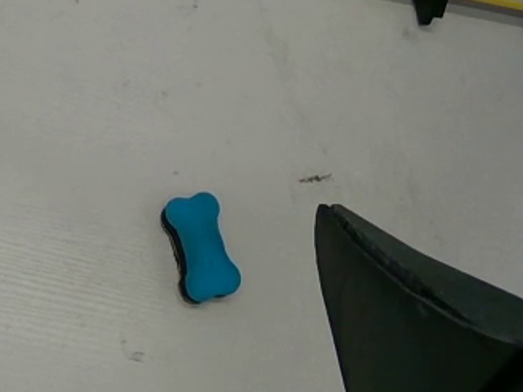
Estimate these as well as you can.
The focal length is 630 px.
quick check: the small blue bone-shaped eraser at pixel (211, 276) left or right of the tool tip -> To bring the tool in line with the small blue bone-shaped eraser at pixel (211, 276), nudge it right.
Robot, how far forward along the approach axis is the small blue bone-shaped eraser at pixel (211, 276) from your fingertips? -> The axial distance from the jaws to the small blue bone-shaped eraser at pixel (211, 276) is 116 millimeters.
